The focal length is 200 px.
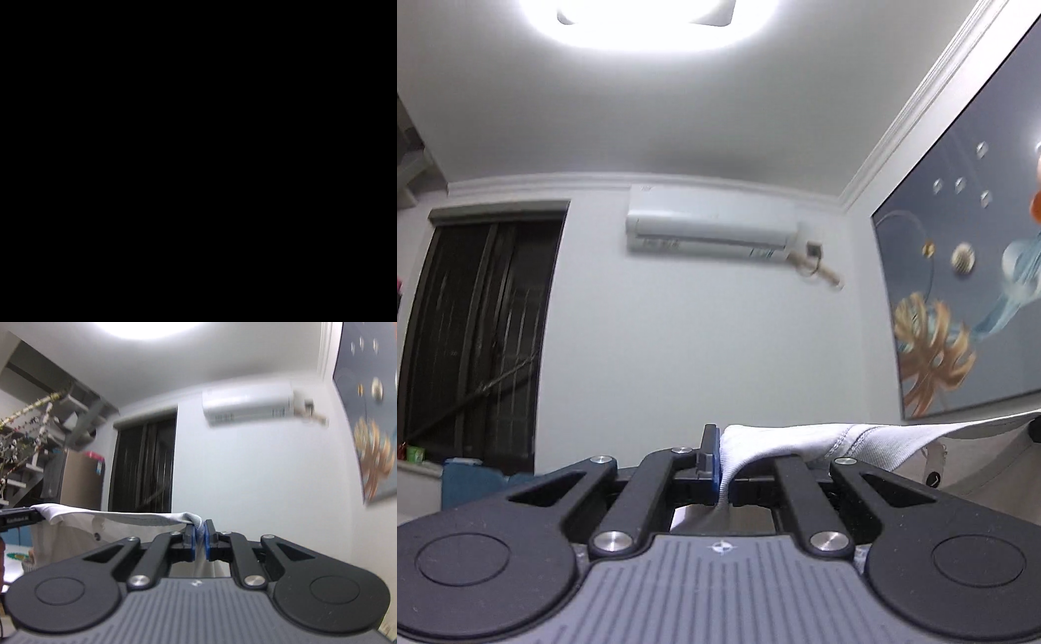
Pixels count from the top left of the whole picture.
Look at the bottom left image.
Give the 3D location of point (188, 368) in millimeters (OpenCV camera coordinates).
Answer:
(-110, -1216, 1848)

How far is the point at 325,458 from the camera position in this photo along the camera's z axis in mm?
1448

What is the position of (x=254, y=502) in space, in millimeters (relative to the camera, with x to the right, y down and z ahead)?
(464, 166, 1594)

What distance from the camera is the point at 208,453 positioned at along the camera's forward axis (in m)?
1.872

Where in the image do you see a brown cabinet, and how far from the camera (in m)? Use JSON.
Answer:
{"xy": [82, 479], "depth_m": 2.045}

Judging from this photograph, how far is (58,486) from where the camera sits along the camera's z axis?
177.6 cm

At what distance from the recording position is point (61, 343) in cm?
121.8

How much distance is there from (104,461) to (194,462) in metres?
1.367

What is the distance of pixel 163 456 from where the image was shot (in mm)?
2247

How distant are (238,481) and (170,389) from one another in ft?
4.604

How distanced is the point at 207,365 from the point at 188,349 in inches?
11.44

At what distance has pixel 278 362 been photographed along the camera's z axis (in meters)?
1.653

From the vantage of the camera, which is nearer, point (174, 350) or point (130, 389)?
point (174, 350)

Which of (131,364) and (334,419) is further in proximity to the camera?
(131,364)

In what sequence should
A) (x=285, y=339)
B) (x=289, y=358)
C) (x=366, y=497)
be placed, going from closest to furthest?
(x=366, y=497), (x=285, y=339), (x=289, y=358)

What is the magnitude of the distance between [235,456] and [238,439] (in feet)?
0.575

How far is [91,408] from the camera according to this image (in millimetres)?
2295

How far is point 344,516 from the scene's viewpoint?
1.271 m
